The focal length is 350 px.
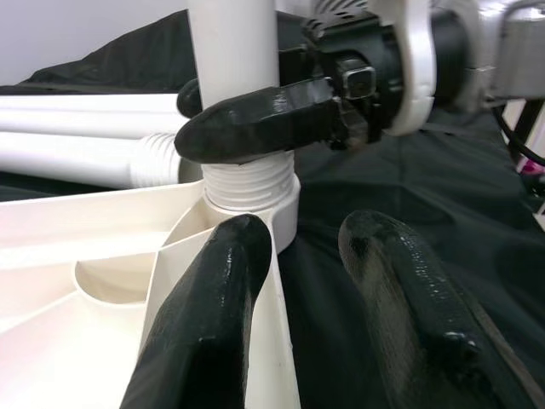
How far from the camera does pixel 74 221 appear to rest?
7.42 inches

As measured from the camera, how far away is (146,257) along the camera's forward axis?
0.505 feet

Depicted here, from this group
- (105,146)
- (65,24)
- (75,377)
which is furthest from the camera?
(65,24)

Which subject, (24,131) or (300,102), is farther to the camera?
(24,131)

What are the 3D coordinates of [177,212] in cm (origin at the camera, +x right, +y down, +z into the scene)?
(-5.6, 0.5, 19.7)

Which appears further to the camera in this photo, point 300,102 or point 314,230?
point 314,230

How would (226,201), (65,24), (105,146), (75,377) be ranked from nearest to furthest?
(75,377) < (226,201) < (105,146) < (65,24)

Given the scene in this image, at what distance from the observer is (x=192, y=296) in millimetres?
63

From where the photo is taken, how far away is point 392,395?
0.07 m

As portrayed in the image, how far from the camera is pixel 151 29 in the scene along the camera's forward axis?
1.573 ft

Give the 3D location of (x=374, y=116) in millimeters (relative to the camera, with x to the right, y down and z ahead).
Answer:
(44, -40, 157)

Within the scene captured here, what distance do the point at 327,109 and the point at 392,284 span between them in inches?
3.61

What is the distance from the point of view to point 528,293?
0.17 meters

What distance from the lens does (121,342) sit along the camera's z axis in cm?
13.8

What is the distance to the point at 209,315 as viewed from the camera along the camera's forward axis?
0.06m

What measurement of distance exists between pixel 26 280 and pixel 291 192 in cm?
13.0

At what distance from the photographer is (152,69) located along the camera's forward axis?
447mm

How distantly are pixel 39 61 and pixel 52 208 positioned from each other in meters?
0.42

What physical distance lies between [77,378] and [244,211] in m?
0.10

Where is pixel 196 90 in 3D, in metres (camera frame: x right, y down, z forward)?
(-0.041, -0.059, 0.181)

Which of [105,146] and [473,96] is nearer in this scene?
[473,96]

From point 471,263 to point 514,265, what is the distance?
0.076 feet

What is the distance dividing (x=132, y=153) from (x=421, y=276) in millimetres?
193
